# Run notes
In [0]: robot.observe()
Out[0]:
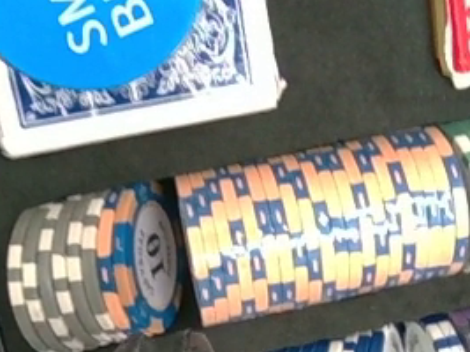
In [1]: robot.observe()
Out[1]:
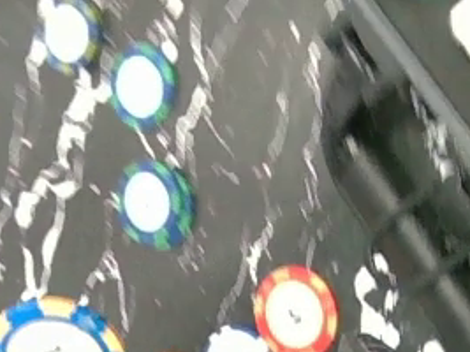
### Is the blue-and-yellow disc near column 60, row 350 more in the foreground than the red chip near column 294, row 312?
yes

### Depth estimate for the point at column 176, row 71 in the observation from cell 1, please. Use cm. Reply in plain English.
Depth: 36.7 cm.

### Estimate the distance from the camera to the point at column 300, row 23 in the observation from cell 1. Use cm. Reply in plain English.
I'd estimate 32.9 cm.

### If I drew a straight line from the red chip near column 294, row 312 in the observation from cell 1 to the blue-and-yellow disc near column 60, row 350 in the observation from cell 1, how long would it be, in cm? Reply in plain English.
Estimated: 13.4 cm.

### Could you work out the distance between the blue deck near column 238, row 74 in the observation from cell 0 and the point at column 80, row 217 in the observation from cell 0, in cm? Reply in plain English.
Around 5.0 cm.

